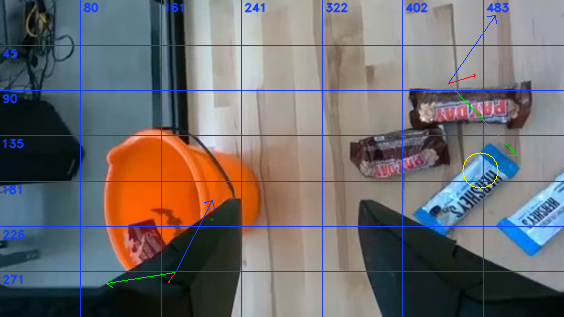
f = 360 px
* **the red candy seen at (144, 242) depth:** 42.4cm
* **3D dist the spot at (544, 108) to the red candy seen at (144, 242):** 43.1cm
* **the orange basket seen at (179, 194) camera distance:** 48.0cm
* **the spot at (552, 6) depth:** 29.8cm
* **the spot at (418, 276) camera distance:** 7.3cm
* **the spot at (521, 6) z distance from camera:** 30.9cm
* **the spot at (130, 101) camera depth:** 196.2cm
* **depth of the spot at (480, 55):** 32.6cm
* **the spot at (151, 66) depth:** 185.9cm
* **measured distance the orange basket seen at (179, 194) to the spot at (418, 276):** 44.2cm
